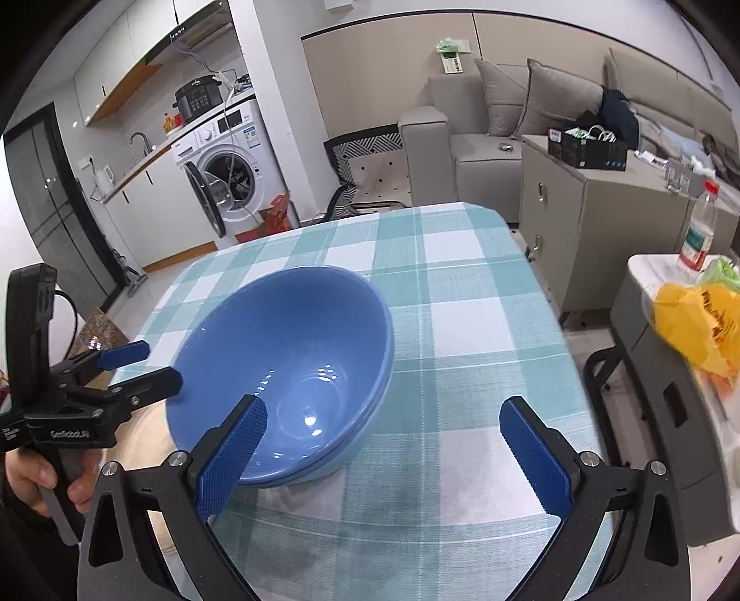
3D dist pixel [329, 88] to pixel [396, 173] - 75.4cm.
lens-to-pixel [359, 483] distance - 19.2cm.
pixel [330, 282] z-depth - 21.5cm.
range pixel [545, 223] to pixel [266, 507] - 86.9cm.
